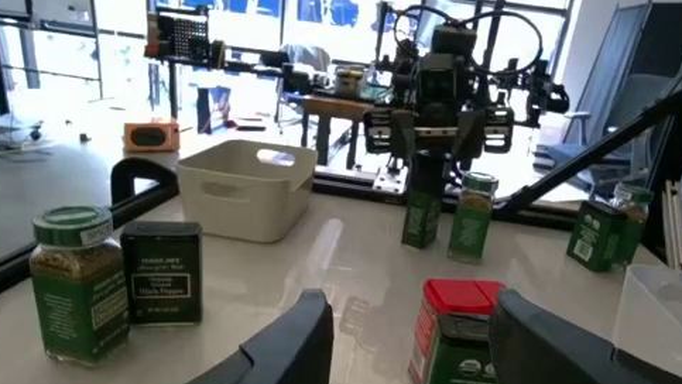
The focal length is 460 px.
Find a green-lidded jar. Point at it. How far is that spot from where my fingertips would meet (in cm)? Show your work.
Where the fingertips would meet: pixel (409, 315), depth: about 11.0 cm
Green-lidded jar: pixel (75, 259), depth: about 33.2 cm
Ahead = object depth - fingertip depth = 33.2 - 11.0 = 22.2 cm
Right of the fingertips: about -22.4 cm
Down from the fingertips: about -0.2 cm
Straight-line distance = sqrt(ahead^2 + right^2 + down^2) = sqrt(22.2^2 + (-22.4)^2 + (-0.2)^2) = 31.5 cm
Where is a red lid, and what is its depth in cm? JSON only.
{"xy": [455, 295], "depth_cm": 32.3}
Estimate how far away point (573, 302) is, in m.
0.588
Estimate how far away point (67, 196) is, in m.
2.934
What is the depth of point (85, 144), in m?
4.049
